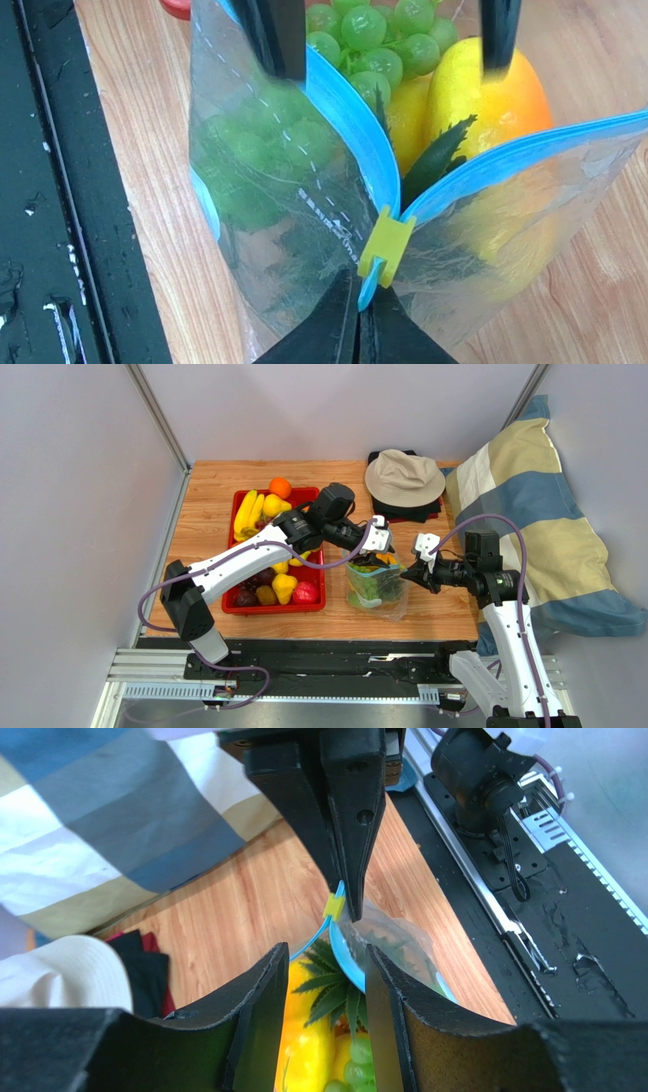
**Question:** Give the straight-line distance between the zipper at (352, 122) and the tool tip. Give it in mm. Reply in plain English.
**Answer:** The gap is 45 millimetres.

